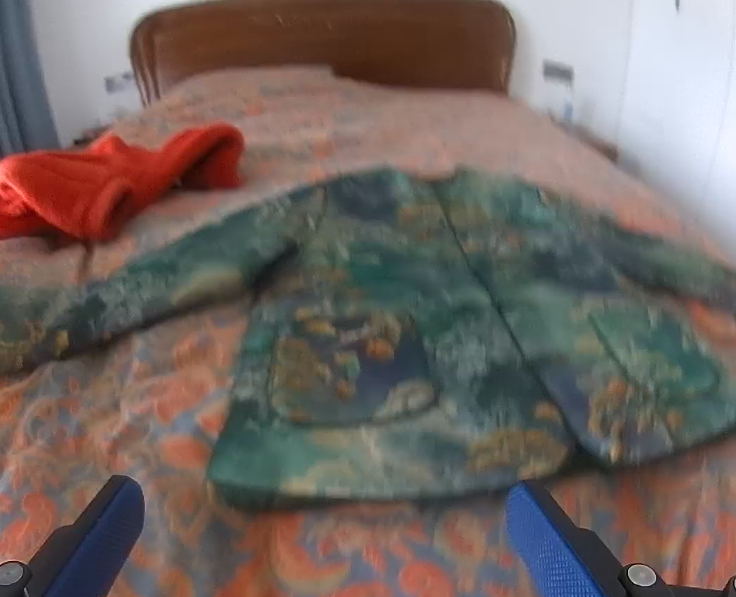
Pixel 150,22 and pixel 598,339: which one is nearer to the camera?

pixel 598,339

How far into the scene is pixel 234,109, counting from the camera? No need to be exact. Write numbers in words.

one hundred fifty-eight centimetres

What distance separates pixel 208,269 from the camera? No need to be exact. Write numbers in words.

fifty centimetres

